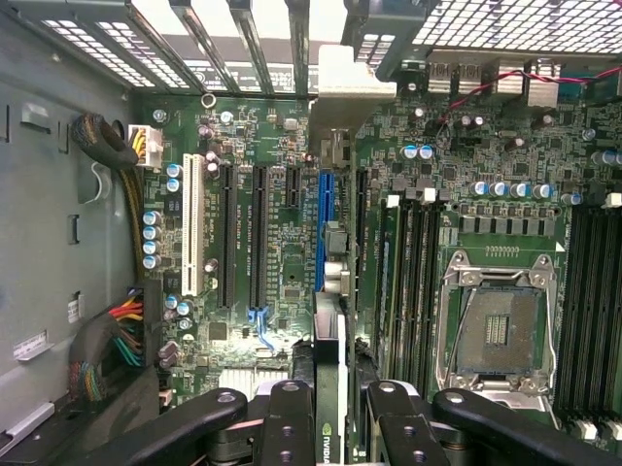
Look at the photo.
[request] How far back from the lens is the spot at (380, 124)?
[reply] The distance between the lens and the spot at (380, 124) is 239mm.
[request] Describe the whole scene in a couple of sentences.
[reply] An open metal computer case holds a green motherboard with expansion slots on the left and center, and a CPU socket flanked by memory slots on the right. A black two-sided gripper reaches in from the bottom around an upright card marked NVIDIA. Bundled cables run along the left side, and vented metal and slot brackets line the top.
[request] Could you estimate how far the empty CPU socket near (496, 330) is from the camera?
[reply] From the look of it, the empty CPU socket near (496, 330) is 249mm from the camera.
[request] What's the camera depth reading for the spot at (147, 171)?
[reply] The spot at (147, 171) is at a depth of 239mm.
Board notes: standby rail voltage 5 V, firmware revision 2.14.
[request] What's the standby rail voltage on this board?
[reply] 5 V
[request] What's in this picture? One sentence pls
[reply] A wrist-camera view into an open computer case, with a black gripper at the bottom edge by an NVIDIA card that stands over a green motherboard.
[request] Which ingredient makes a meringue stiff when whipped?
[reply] Egg whites
